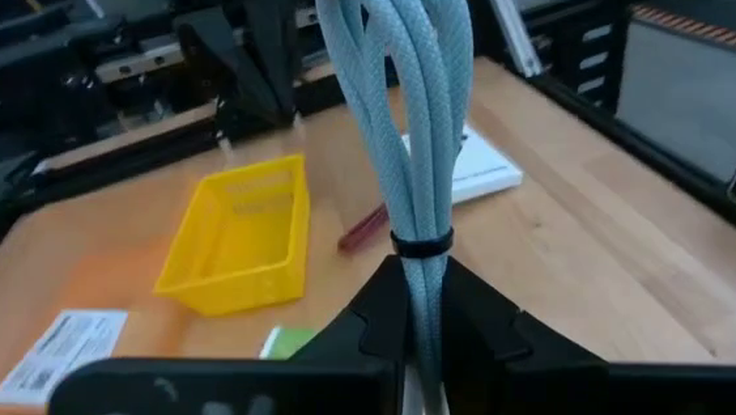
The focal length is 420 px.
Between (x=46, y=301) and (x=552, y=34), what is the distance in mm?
725

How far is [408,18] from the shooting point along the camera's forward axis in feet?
0.245

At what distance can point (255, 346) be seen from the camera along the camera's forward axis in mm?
332

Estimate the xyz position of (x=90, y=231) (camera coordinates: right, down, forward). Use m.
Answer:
(-0.330, 0.028, 0.513)

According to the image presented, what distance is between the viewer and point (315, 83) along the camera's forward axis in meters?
0.645

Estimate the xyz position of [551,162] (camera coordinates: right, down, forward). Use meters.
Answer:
(0.179, -0.043, 0.407)

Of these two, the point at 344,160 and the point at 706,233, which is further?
the point at 344,160

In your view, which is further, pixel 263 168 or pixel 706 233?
pixel 263 168

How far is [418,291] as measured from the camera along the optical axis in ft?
0.283

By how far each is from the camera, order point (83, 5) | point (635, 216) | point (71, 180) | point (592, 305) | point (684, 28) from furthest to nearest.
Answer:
point (684, 28)
point (83, 5)
point (71, 180)
point (635, 216)
point (592, 305)

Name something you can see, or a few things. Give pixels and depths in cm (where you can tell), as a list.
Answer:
- small yellow bin [238, 236]: 44.3 cm
- black tie [421, 246]

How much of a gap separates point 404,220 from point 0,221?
2.294ft

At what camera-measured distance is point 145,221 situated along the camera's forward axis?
504mm

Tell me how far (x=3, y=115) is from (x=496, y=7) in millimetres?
980

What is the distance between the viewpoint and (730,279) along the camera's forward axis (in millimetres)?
273

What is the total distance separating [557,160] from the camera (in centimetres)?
40.7

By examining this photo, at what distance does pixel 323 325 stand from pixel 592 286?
0.659 feet

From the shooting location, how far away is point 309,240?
41.1 centimetres
